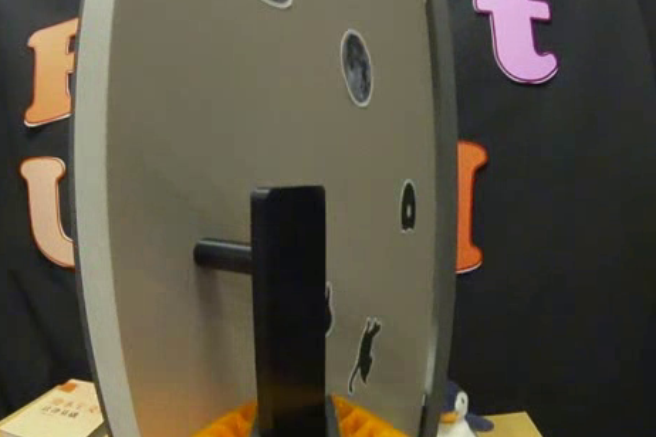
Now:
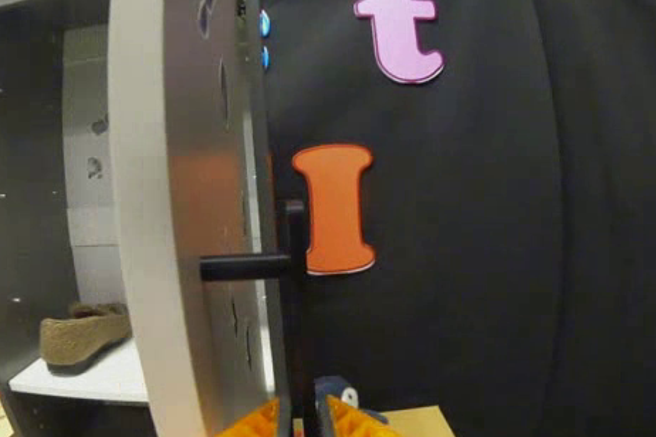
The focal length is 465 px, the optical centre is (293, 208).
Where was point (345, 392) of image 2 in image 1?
[452, 395]
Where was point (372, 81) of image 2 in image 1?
[491, 79]
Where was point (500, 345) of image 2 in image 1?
[592, 354]
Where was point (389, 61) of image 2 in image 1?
[508, 60]
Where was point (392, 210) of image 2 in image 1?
[503, 211]
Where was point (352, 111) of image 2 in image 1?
[471, 108]
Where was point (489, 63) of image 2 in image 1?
[600, 68]
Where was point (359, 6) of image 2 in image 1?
[479, 1]
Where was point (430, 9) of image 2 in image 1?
[545, 10]
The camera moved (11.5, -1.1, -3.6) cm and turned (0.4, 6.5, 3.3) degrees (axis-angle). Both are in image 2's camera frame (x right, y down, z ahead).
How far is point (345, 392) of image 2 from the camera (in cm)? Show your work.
Same point in image 1: (452, 395)
Lens distortion: too large to triangulate
Estimated depth ≈ 65.9 cm
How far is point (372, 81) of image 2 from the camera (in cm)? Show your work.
Same point in image 1: (491, 79)
Lens distortion: too large to triangulate
Estimated depth ≈ 90.0 cm
